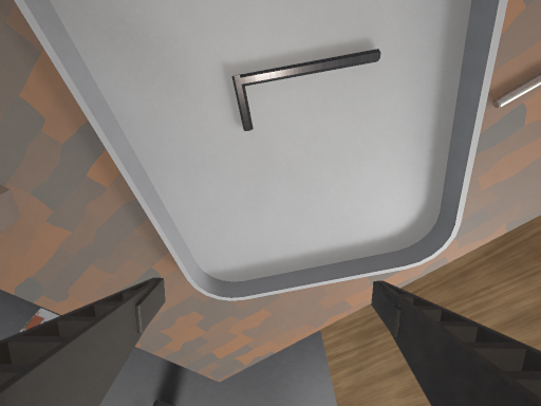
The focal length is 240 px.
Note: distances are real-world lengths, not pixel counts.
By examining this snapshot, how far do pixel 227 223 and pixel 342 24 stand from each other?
0.134 meters

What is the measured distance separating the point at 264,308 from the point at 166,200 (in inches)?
5.48

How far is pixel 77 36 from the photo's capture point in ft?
0.377

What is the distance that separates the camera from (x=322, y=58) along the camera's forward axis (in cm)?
12.3

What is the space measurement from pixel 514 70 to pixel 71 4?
226 mm

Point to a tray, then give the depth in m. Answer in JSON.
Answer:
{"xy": [312, 139], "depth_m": 0.145}

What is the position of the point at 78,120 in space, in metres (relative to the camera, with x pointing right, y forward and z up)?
(-0.110, 0.137, 0.047)

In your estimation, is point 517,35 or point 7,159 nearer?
point 517,35

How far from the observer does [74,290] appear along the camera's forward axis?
8.22 inches

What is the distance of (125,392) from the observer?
191.1 cm

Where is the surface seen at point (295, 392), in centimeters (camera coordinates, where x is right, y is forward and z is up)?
(20.8, 201.6, -159.2)

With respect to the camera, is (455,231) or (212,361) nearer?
(455,231)

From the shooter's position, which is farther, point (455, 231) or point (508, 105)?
point (455, 231)

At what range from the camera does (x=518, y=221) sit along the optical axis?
7.35 inches

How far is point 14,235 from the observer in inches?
6.96

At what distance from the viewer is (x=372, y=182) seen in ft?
0.529

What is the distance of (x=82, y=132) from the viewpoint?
14.1 centimetres

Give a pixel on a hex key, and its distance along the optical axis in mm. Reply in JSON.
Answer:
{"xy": [294, 72], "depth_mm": 122}

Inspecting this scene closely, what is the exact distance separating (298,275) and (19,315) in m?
1.973
